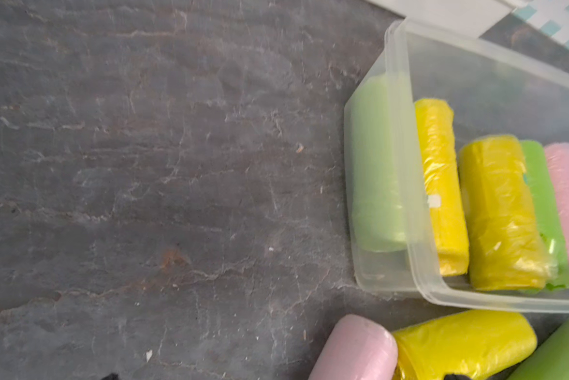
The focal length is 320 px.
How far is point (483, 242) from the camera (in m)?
0.29
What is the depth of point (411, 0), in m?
0.36
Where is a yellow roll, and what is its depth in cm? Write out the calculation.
Location: (434, 112)
Endpoints: (432, 99), (453, 275)
Size in pixels = √((453 - 432)² + (275 - 99)²) = 177 px
True size ≈ 14.3 cm
Depth = focal length × true size / size in pixels = 320 × 14.3 / 177 = 25.9 cm
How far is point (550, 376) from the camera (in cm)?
28.2
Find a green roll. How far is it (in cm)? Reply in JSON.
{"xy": [533, 152], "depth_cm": 33.3}
